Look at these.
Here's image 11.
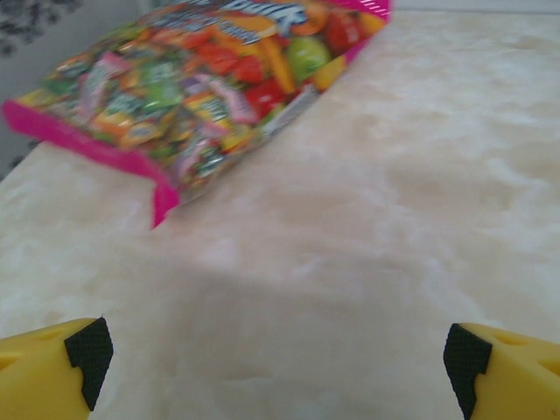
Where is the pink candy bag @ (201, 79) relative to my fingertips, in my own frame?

48 millimeters to the left; 53 millimeters up; 163 millimeters forward

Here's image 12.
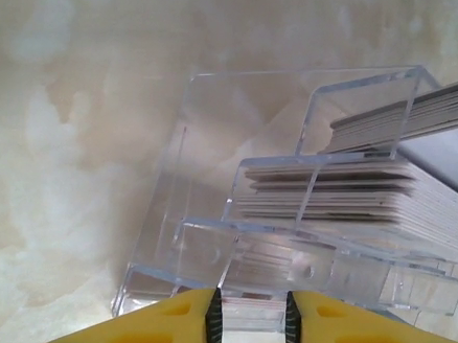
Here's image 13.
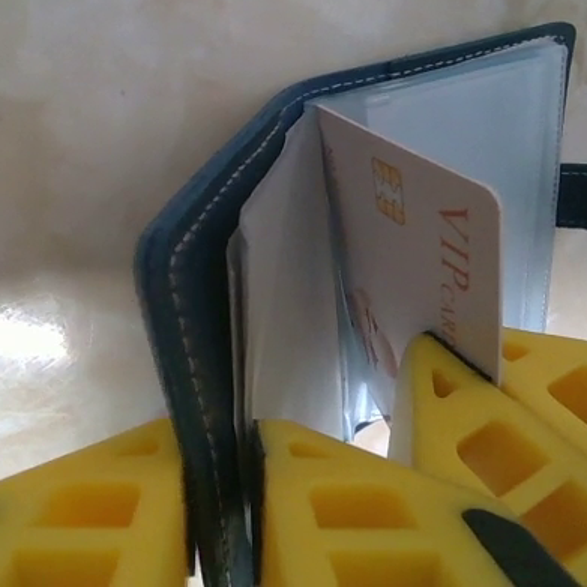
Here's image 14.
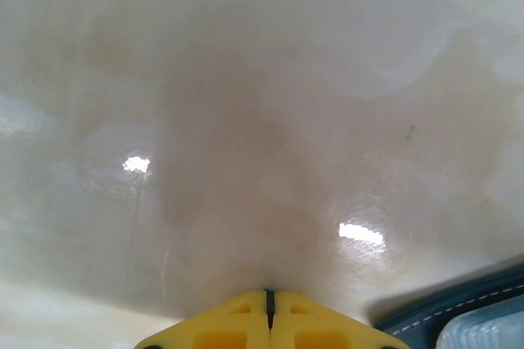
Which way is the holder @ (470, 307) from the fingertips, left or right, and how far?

51 millimeters to the right

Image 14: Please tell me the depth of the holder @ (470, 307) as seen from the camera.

89 millimeters

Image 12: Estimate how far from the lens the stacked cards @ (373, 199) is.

100 millimeters

